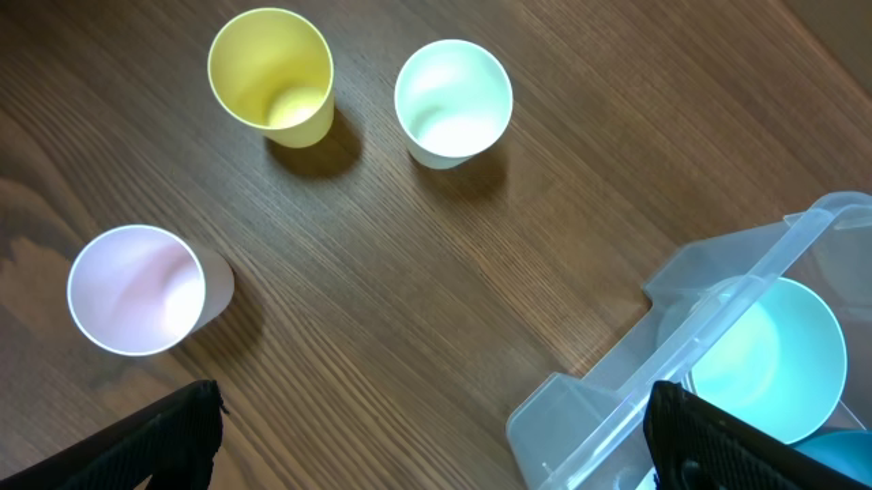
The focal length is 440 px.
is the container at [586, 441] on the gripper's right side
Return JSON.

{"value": true}

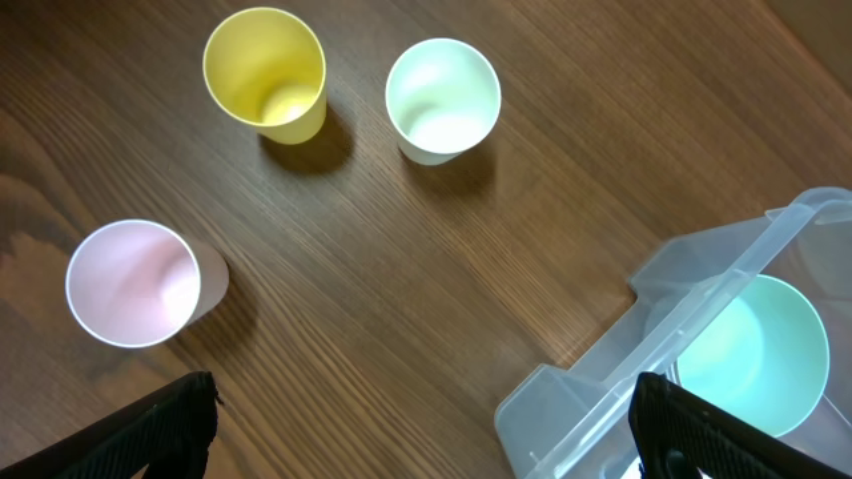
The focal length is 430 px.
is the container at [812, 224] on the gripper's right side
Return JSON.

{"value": true}

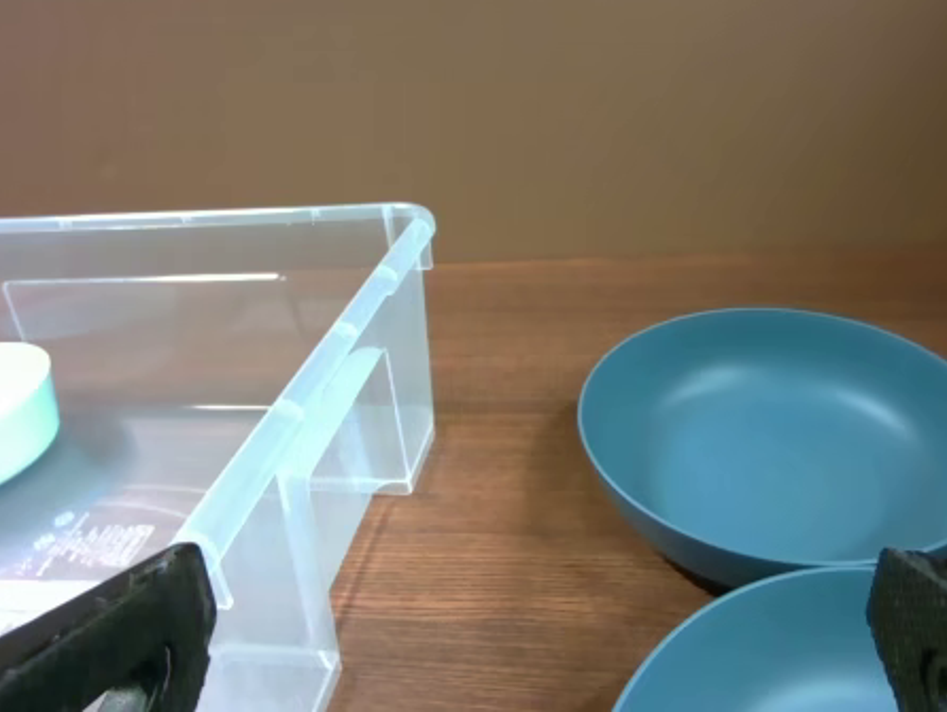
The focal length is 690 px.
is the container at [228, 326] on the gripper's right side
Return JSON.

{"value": false}

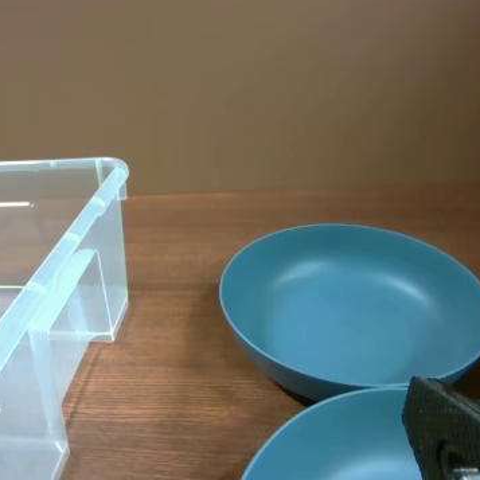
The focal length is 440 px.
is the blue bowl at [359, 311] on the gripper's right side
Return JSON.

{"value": true}

